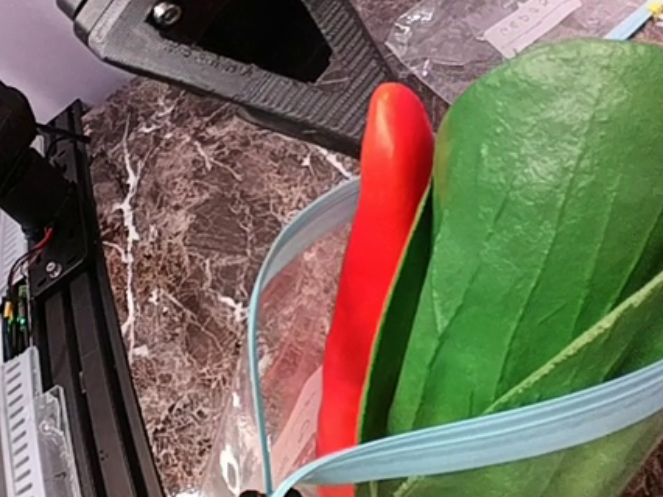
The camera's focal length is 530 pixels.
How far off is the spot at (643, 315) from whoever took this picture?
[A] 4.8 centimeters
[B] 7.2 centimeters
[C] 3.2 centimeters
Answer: B
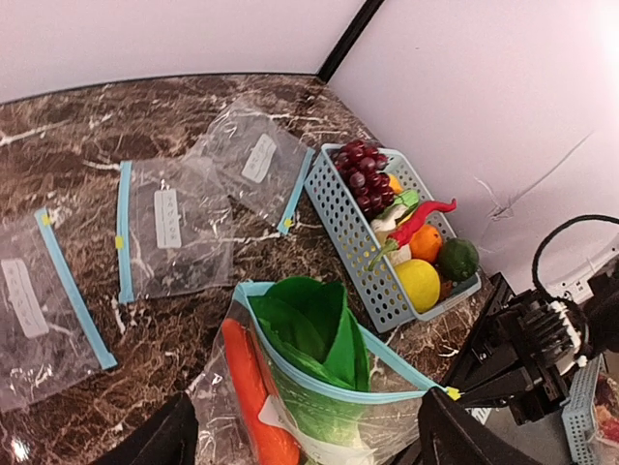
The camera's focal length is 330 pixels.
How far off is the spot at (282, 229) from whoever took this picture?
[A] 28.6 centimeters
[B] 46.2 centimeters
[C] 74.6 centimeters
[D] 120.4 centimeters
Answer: B
